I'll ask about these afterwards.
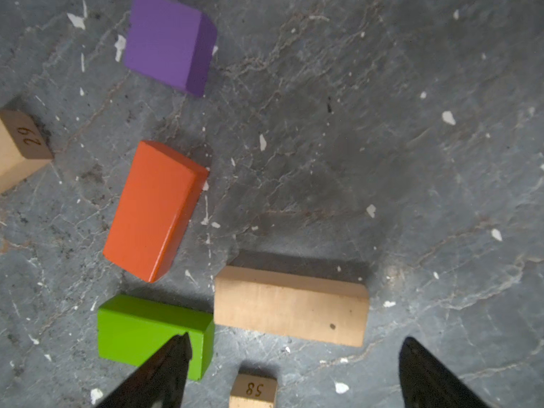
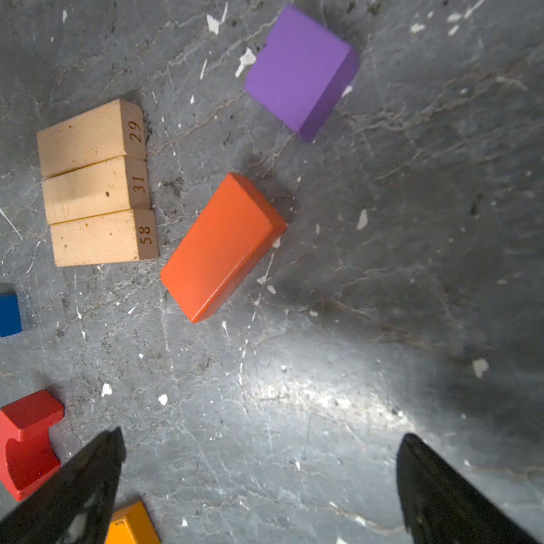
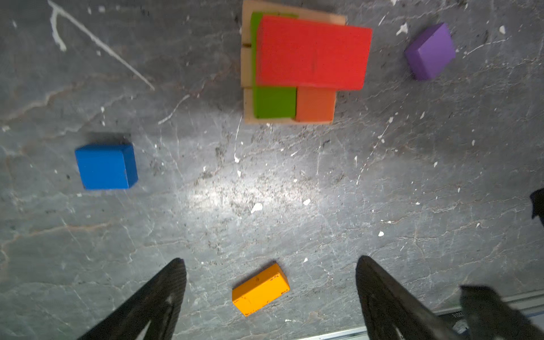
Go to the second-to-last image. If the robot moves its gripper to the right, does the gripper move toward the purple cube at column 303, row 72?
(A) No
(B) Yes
B
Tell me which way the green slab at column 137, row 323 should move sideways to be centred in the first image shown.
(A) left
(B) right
B
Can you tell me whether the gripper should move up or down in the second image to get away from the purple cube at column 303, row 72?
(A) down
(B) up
A
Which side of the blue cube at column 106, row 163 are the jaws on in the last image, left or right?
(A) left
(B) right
B
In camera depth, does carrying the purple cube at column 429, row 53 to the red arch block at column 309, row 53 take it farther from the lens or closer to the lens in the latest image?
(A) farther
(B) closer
B
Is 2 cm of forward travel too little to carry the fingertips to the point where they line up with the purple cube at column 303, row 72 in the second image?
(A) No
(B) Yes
B
